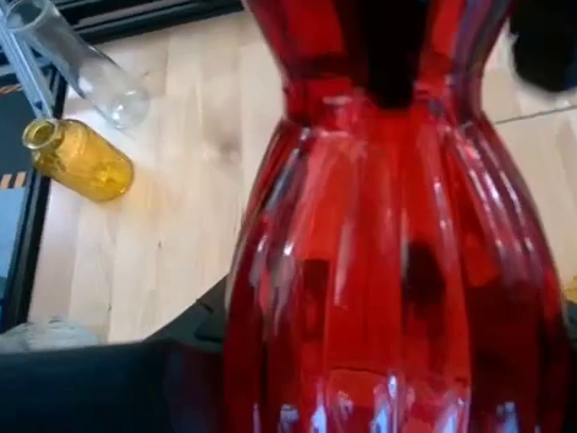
Find the true width of the yellow jar @ [77, 158]. Answer in centimetres. About 6.0 cm.
From where this photo was taken, how far away is the yellow jar @ [77, 158]? Answer in centimetres. About 38.3 cm from the camera.
From where this photo was taken, how far away is the red vase? Answer in centimetres. Roughly 6.3 cm from the viewpoint.
